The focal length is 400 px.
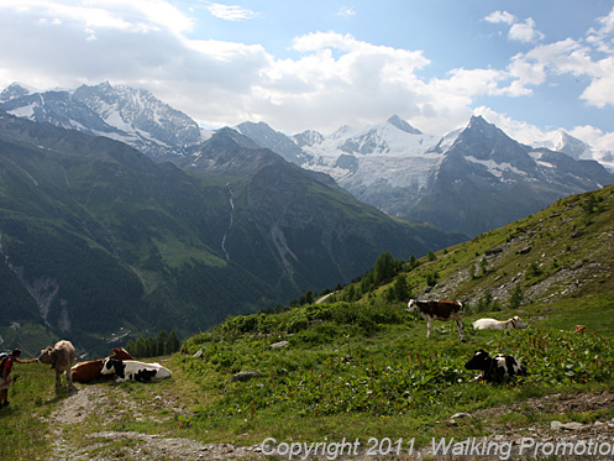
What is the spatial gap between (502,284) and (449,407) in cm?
4439

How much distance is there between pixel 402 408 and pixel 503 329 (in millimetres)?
14388

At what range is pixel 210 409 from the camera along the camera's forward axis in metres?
17.9

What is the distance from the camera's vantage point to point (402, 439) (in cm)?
1179

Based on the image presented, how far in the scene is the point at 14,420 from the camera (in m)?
16.9

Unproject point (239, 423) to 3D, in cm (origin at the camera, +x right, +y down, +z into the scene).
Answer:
(-271, 761, 1555)

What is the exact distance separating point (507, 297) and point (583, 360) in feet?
117

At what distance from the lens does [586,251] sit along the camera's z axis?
48204 millimetres

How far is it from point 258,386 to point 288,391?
186 centimetres

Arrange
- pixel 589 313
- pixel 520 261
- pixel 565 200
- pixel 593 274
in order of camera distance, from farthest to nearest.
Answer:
pixel 565 200
pixel 520 261
pixel 593 274
pixel 589 313

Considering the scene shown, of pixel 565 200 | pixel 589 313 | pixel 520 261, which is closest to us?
pixel 589 313

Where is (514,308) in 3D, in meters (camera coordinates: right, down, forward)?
(20.69, 7.82, 41.02)

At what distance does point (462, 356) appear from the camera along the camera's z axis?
1920 centimetres

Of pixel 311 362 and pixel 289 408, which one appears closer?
pixel 289 408

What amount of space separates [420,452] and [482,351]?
763 cm

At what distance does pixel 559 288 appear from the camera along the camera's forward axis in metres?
43.0

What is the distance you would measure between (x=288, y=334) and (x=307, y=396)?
37.9 ft

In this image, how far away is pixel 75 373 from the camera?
76.5 ft

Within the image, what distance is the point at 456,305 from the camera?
81.0 ft

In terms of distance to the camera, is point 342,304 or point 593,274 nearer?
point 342,304

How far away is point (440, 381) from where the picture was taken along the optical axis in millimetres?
16721

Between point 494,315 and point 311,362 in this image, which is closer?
point 311,362

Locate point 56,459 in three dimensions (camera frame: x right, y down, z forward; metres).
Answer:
(-8.47, 7.72, 12.95)
